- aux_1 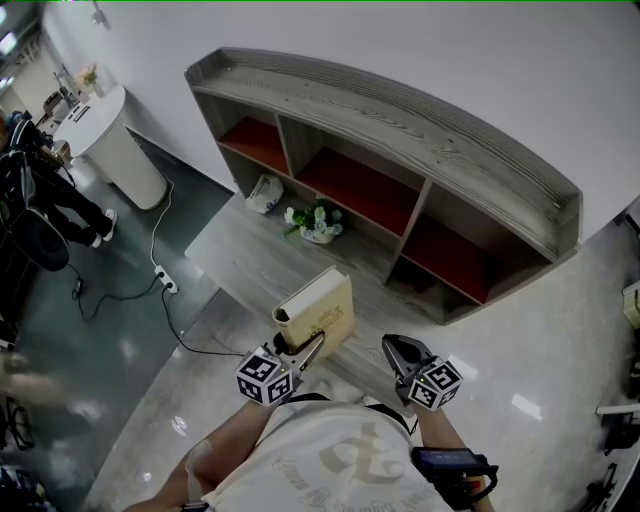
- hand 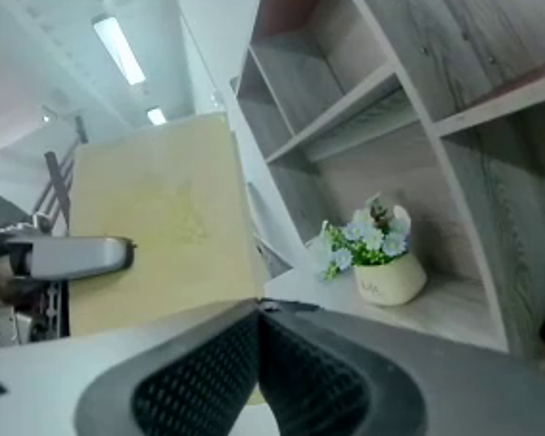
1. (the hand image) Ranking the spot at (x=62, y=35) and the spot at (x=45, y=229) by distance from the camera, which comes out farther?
the spot at (x=62, y=35)
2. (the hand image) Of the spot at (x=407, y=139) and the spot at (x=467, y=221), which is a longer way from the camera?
the spot at (x=407, y=139)
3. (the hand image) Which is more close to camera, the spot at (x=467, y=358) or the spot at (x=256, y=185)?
the spot at (x=467, y=358)
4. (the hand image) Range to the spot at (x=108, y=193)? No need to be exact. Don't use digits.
two hundred twenty-six millimetres
